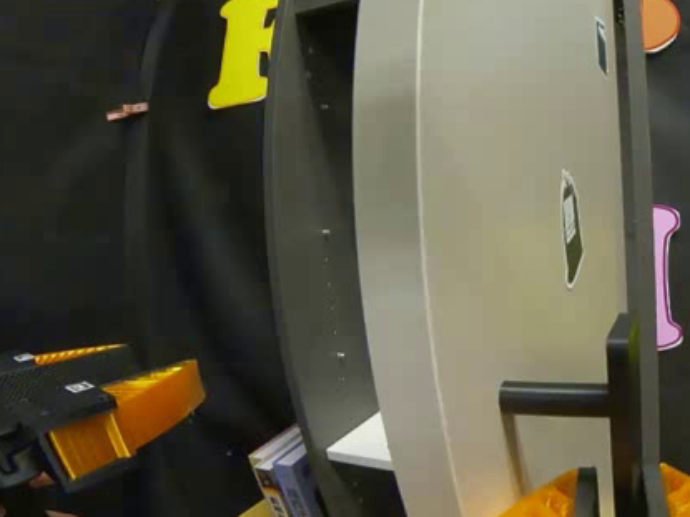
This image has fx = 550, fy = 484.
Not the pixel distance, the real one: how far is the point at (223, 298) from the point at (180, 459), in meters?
0.177 meters
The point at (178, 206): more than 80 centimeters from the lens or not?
No
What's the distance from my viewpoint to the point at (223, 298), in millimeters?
380 millimeters
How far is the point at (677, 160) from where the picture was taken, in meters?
0.207 meters
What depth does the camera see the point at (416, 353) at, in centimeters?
4.9 centimeters
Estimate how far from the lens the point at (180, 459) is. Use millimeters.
424 millimeters
